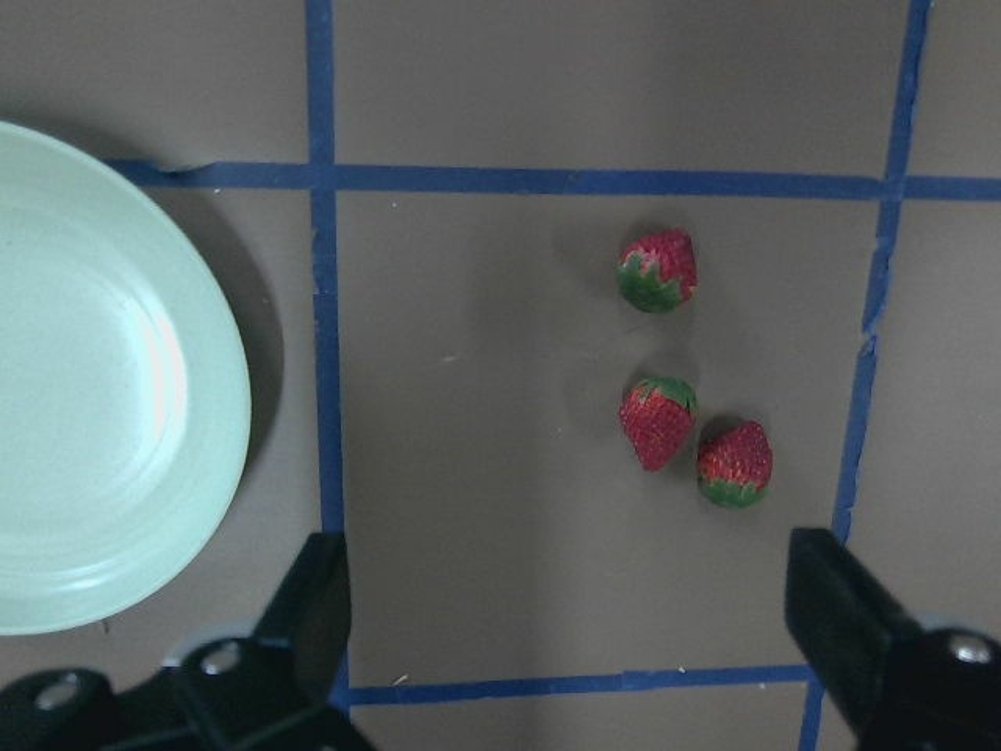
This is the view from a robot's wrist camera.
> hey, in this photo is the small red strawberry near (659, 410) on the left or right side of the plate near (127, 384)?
right
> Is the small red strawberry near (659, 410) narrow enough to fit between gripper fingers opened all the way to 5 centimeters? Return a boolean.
True
